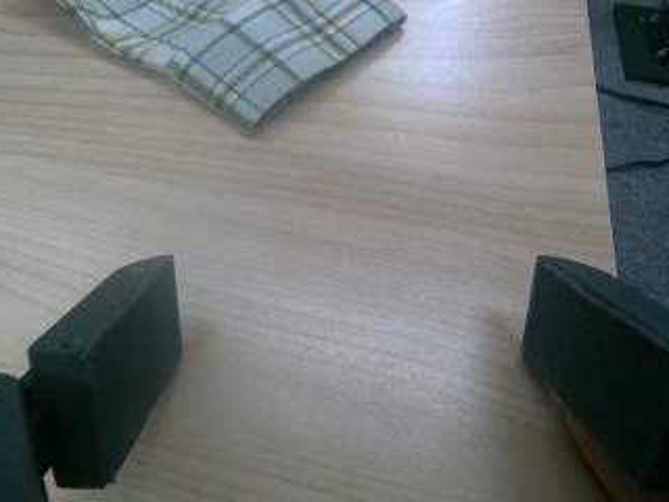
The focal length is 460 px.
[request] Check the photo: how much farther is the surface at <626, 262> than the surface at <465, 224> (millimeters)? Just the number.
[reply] 775
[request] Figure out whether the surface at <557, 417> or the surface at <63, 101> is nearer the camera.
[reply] surface at <557, 417>
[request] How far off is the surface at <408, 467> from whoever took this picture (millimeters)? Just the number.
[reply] 92
